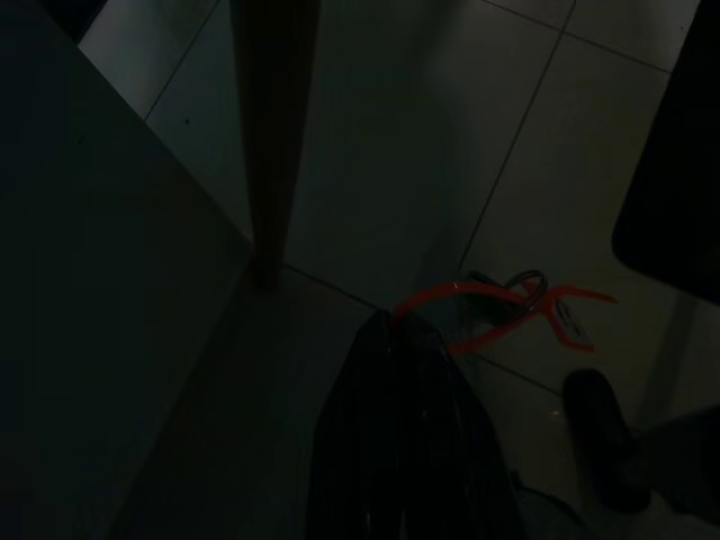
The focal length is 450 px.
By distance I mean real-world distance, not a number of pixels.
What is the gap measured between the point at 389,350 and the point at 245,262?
1.780ft

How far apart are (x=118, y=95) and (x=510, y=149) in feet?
1.922

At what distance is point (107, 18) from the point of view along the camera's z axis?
76.3 cm

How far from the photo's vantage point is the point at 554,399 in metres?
0.624

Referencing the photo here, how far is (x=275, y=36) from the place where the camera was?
0.239 m

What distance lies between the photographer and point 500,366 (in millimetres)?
628

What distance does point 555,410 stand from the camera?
622mm

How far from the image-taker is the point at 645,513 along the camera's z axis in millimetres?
589

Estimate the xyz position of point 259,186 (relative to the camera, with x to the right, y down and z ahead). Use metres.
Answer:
(-0.089, -0.075, 0.391)

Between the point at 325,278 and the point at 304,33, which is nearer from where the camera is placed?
the point at 304,33

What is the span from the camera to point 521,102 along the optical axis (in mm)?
720

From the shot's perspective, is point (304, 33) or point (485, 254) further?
point (485, 254)

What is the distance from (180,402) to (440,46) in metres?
0.684

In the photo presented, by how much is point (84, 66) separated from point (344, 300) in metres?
0.458

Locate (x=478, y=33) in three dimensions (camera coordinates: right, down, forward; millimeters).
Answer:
(198, -404, 748)

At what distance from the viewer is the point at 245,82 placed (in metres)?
0.278

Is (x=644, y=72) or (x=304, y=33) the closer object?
(x=304, y=33)
